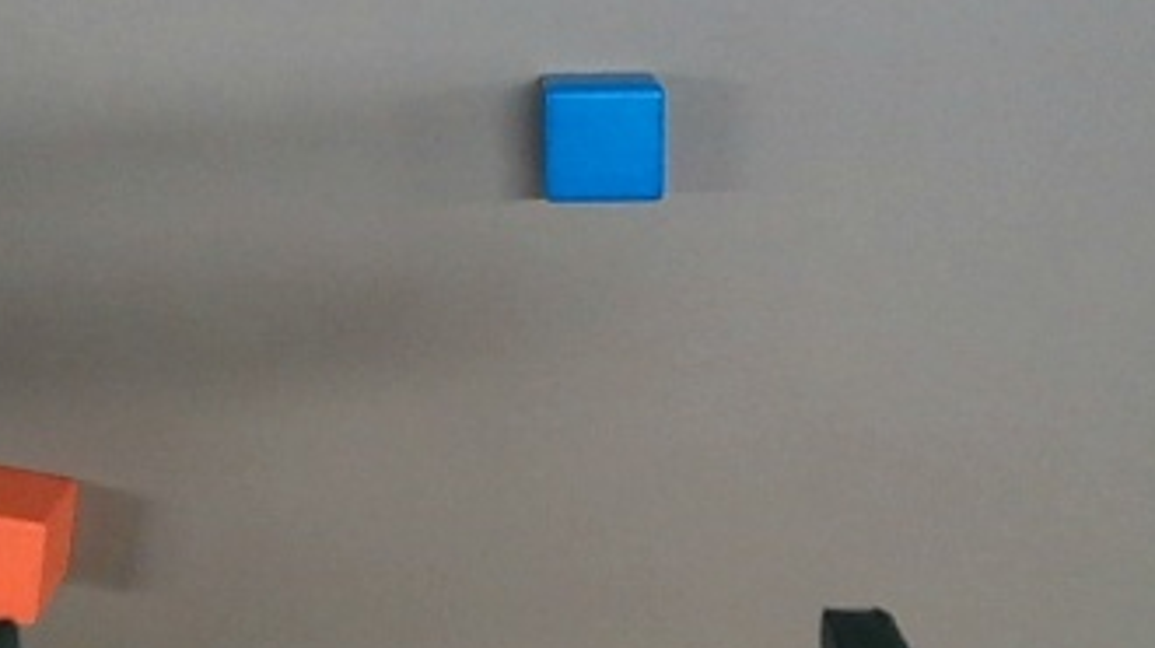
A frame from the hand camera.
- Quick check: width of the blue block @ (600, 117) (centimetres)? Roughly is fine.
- About 5 centimetres across.
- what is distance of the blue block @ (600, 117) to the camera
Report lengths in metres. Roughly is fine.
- That's 0.57 metres.
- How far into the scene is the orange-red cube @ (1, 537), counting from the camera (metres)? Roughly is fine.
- It's roughly 0.60 metres from the lens.
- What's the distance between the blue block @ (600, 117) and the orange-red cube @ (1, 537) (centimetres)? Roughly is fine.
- Best guess: 32 centimetres.
